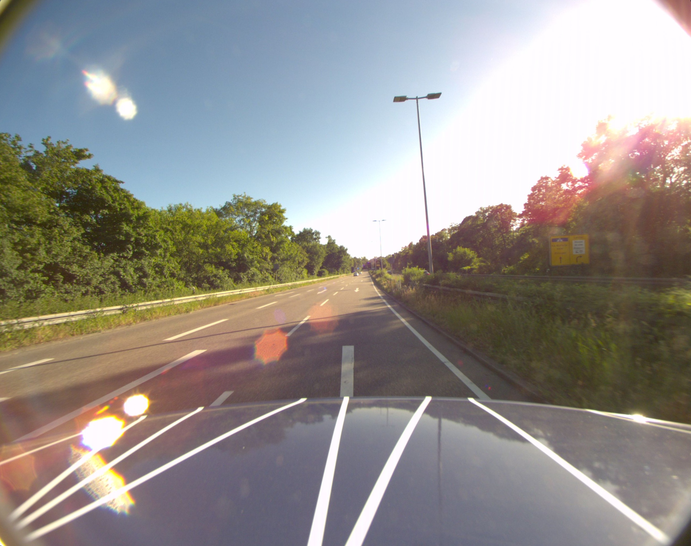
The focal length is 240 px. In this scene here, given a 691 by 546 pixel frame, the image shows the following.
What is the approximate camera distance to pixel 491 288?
7176 millimetres

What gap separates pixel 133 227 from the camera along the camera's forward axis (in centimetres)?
1402

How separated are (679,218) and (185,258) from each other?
43821 mm

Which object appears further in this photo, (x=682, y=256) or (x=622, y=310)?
(x=682, y=256)

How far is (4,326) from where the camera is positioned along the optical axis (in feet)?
20.5

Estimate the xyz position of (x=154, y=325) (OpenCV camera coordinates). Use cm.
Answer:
(-791, 205, 996)

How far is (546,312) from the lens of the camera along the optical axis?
4918 millimetres

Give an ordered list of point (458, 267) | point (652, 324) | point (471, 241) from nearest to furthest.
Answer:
1. point (652, 324)
2. point (458, 267)
3. point (471, 241)

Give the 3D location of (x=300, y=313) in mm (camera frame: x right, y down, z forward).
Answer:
(-2069, 1671, 10867)

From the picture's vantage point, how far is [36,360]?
5.89 meters

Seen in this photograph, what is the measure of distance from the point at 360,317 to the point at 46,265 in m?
13.2

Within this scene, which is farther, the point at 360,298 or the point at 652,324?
the point at 360,298

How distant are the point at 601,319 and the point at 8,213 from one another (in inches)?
668

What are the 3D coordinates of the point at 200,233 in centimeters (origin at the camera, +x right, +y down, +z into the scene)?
(-1405, -410, 2334)

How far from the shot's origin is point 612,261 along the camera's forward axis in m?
16.6

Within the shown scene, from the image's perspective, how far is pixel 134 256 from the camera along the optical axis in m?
14.7

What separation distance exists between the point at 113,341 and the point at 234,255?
17898 mm

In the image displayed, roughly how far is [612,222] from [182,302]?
31.6m

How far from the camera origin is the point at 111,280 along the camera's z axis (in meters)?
12.6

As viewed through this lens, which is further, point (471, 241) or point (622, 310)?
point (471, 241)

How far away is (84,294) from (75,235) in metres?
2.78

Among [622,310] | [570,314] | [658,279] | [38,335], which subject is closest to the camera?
[622,310]

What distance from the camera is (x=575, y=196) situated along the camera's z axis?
30591 millimetres
